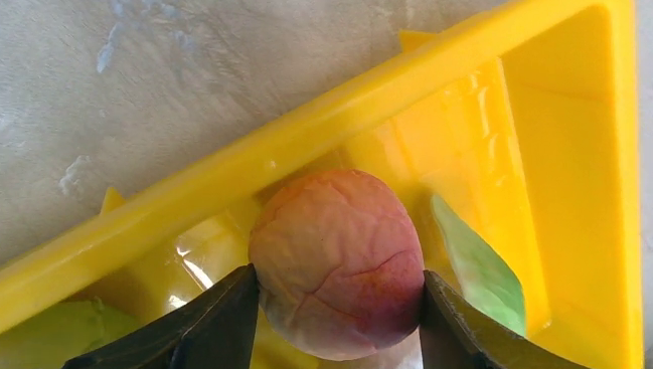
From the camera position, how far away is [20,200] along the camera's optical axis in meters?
0.165

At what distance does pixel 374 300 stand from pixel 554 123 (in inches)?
4.98

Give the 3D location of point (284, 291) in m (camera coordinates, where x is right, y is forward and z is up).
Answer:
(-0.012, 0.131, -0.032)

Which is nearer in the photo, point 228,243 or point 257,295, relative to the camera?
point 257,295

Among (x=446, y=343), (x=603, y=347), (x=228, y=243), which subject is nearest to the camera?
(x=446, y=343)

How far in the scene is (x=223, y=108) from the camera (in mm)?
175

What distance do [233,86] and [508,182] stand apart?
0.152m

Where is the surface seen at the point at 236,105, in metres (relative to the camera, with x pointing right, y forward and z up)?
(-0.035, 0.176, 0.031)

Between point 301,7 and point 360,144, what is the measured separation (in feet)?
0.204

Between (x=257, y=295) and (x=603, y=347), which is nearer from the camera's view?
(x=257, y=295)

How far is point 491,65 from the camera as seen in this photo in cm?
20.3

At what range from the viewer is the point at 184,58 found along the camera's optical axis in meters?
0.165

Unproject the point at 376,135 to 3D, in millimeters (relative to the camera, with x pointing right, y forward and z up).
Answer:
(23, 199, 22)

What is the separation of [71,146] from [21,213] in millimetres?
32

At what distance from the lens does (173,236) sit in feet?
0.398

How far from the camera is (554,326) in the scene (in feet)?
0.911

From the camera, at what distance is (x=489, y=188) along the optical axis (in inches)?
9.02

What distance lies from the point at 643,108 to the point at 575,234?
3.95 inches

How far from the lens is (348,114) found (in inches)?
4.82

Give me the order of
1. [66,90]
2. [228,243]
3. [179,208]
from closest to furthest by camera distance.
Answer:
[179,208]
[66,90]
[228,243]

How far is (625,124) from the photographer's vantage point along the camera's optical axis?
161 millimetres

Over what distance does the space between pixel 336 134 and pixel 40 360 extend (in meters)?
0.122

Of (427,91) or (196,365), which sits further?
(427,91)
